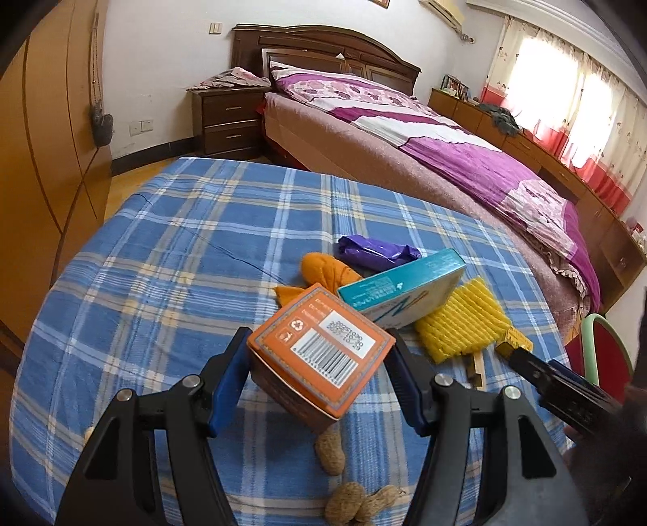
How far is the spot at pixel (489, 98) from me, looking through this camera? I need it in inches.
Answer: 80.3 in.
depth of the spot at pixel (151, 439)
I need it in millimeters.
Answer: 54 mm.
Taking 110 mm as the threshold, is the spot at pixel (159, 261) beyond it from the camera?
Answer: Yes.
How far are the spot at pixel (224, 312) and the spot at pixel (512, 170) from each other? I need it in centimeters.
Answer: 154.9 cm.
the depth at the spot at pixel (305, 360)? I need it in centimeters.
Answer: 8.1 cm.
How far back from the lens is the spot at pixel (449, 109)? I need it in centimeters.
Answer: 238.0 cm.
